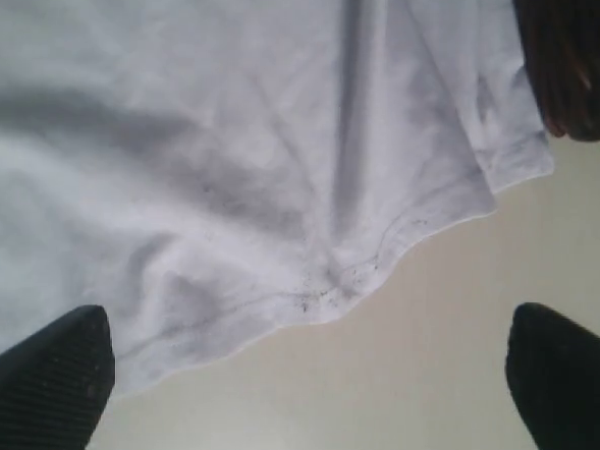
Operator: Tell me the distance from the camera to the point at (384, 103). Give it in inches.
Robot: 9.9 in
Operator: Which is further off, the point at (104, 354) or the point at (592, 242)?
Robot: the point at (592, 242)
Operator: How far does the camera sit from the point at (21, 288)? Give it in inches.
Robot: 7.9 in
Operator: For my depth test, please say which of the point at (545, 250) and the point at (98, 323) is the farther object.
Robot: the point at (545, 250)
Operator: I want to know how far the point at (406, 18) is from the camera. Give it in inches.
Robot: 9.7 in
